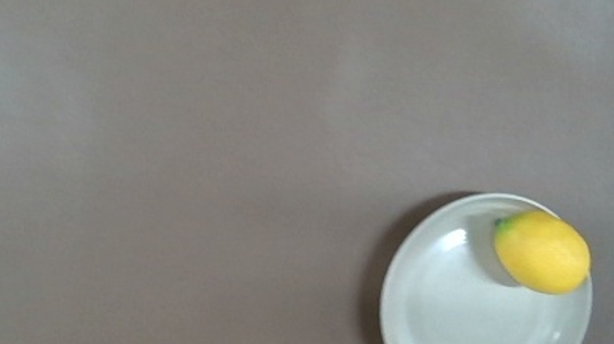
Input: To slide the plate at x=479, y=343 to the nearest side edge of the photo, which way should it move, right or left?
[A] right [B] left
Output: [A] right
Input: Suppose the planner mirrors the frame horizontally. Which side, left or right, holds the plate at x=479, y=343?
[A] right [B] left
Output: [B] left
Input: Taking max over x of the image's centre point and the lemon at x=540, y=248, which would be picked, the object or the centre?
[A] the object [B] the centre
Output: [A] the object
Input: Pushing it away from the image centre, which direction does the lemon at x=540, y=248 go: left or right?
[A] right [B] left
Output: [A] right
